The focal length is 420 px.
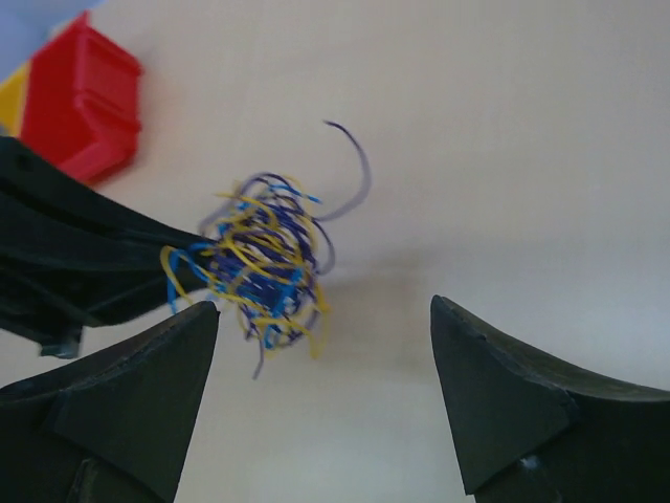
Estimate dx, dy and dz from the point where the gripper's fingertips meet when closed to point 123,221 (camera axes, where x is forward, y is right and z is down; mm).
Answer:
(47, -97, -35)

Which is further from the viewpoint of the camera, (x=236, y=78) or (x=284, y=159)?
(x=236, y=78)

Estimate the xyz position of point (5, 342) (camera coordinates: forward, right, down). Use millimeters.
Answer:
(543, -440, 116)

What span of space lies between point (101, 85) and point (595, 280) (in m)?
0.52

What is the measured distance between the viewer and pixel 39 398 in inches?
2.49

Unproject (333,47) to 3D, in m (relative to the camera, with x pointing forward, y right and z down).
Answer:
(0.383, -0.003, -0.193)

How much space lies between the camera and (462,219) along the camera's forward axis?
285 millimetres

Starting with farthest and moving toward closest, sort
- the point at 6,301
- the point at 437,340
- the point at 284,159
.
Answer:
1. the point at 284,159
2. the point at 6,301
3. the point at 437,340

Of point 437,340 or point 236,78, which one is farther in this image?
point 236,78

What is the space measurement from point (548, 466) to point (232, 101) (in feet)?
1.45

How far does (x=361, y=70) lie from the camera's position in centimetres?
36.0

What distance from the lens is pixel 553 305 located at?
245 millimetres

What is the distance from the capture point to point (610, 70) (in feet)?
0.86

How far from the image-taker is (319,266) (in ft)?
1.09

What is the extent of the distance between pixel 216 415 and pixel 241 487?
6.0 centimetres

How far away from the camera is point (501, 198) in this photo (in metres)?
0.28

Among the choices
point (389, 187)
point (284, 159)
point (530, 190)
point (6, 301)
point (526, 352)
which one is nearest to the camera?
point (526, 352)

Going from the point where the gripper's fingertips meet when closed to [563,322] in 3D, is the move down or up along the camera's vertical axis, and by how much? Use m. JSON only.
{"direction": "down", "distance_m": 0.020}

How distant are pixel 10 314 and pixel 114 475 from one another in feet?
0.52

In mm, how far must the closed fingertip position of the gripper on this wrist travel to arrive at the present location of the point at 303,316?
183

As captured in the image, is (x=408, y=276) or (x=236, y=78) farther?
(x=236, y=78)

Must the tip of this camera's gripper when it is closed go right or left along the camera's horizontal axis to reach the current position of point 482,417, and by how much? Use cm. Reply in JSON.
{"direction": "right", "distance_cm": 4.0}

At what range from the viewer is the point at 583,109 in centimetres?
26.4

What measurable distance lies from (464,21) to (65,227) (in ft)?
1.03

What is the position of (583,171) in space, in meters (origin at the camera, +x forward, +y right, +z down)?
(0.255, 0.154, -0.052)

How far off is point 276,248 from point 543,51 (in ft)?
0.77

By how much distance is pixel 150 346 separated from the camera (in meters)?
0.10
